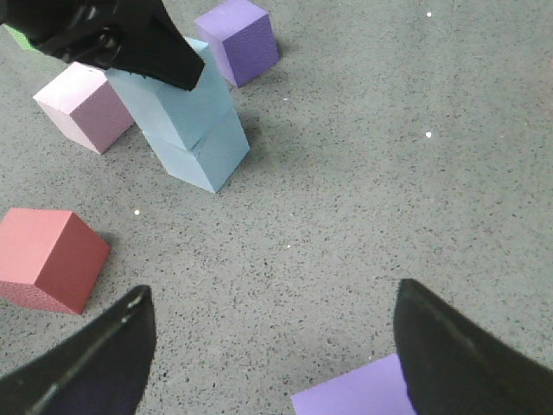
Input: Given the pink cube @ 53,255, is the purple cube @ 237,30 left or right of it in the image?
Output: right
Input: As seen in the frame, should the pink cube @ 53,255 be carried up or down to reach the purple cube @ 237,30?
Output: up
